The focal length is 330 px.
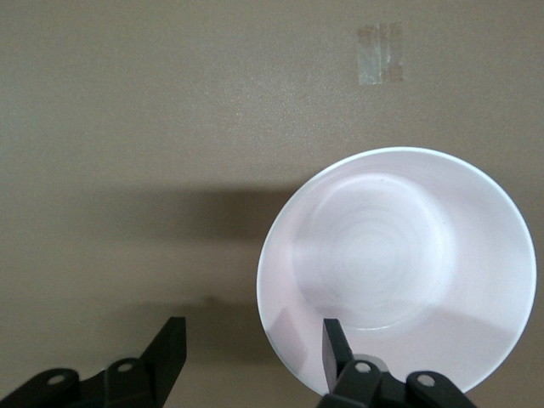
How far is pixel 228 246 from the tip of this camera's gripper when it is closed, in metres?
0.048

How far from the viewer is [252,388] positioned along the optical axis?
0.197 metres

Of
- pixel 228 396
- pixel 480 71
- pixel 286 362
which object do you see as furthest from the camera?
pixel 228 396

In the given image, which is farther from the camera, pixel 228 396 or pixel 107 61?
pixel 228 396

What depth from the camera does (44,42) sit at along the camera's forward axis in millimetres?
168

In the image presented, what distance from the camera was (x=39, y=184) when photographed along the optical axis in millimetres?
180

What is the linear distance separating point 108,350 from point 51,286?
5.0 cm

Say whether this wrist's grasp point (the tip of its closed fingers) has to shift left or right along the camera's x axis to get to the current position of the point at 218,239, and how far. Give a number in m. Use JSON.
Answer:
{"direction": "left", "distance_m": 0.021}

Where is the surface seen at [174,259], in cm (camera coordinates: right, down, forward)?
(-5.6, 2.9, 18.6)

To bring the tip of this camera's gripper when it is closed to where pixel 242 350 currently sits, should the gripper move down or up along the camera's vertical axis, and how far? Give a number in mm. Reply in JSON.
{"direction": "down", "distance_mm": 22}

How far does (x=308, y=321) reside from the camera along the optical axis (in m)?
0.179

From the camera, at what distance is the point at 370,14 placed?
0.165 metres

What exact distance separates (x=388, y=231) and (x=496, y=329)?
0.066m

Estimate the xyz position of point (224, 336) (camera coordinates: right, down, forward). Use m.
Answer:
(-0.029, 0.075, 0.192)

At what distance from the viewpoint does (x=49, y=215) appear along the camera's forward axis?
0.599 feet

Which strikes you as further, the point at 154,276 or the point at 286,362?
the point at 154,276

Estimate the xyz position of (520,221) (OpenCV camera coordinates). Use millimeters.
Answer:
(101, 6, 134)

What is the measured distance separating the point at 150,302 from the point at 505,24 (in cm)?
24.0

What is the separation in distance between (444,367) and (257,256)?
0.361 feet

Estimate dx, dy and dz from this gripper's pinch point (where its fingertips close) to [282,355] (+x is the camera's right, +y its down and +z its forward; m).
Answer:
(0.014, 0.003, -0.019)

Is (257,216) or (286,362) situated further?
(257,216)

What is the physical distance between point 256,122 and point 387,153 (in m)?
0.072

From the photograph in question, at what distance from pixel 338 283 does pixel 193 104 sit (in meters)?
0.125

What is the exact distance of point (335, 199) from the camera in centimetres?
17.7

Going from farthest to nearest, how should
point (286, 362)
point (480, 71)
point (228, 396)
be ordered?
point (228, 396)
point (480, 71)
point (286, 362)

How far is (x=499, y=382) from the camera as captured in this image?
19.5 cm

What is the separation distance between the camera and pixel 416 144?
0.573ft
